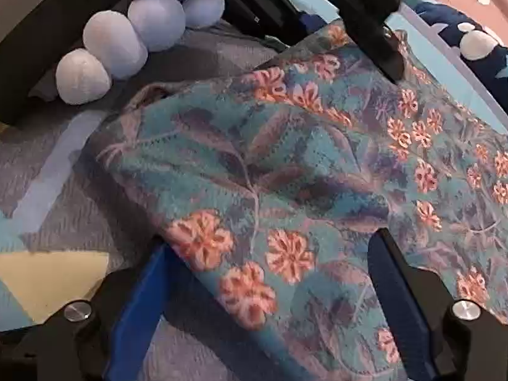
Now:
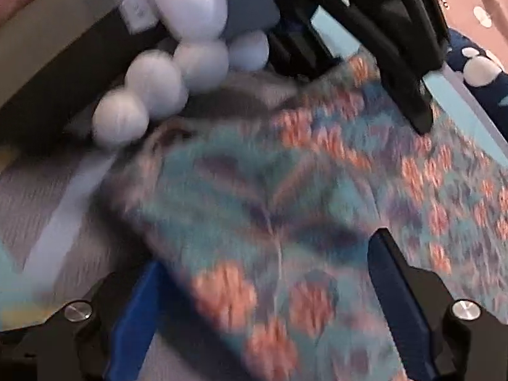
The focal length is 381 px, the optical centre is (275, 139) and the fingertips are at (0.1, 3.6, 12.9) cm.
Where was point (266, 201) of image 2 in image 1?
[242, 152]
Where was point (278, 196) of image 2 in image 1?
[252, 147]
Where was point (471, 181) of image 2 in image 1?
[464, 144]
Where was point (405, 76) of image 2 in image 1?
[367, 22]
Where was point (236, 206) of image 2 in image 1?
[213, 157]
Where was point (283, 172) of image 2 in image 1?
[257, 124]
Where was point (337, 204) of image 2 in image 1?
[312, 153]
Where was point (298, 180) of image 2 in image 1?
[272, 131]
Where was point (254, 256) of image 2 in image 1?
[229, 204]
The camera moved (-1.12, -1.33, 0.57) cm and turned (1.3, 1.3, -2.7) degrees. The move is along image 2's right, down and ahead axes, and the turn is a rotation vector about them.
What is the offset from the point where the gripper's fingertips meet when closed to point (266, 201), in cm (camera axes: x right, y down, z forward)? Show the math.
Same point in image 1: (242, 152)
Lens distortion: small
Without the rotation = (242, 152) rotated by (-1.3, -1.3, 2.7) degrees = (232, 159)
Shift in y = 159 − 201 = -42 px
Pixels from centre = 159 − 139 = 20 px
Depth = (focal length × move down − pixels from centre × move ahead) / shift = (381 × (-1.33) − 20 × 0.57) / (-42) = (-506.73 − 11.4) / (-42) = -518.13 / (-42) = 12.3 cm
Right of the camera = (x − centre x) × depth / focal length = (266 − 275) × 12.3 / 381 = -0.3 cm
Down from the camera = (y − centre y) × depth / focal length = (201 − 139) × 12.3 / 381 = 2.0 cm
Offset = (right, down, depth) − fingertips = (-0.3, 2.0, 12.3) − (0.1, 3.6, 12.9) = (-0.4, -1.6, -0.6) cm
Between the fingers? maybe
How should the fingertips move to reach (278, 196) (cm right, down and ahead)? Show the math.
Same point in image 1: (252, 147)
Lens distortion: small
Without the rotation = (252, 147) rotated by (-1.3, -1.3, 2.7) degrees = (243, 154)
Shift in y = 154 − 196 = -42 px
Pixels from centre = 154 − 139 = 15 px
Depth = (focal length × move down − pixels from centre × move ahead) / shift = (381 × (-1.33) − 15 × 0.57) / (-42) = (-506.73 − 8.55) / (-42) = -515.28 / (-42) = 12.3 cm
Right of the camera = (x − centre x) × depth / focal length = (278 − 275) × 12.3 / 381 = 0.1 cm
Down from the camera = (y − centre y) × depth / focal length = (196 − 139) × 12.3 / 381 = 1.8 cm
Offset = (right, down, depth) − fingertips = (0.1, 1.8, 12.3) − (0.1, 3.6, 12.9) = (0.0, -1.8, -0.6) cm
Between the fingers? no
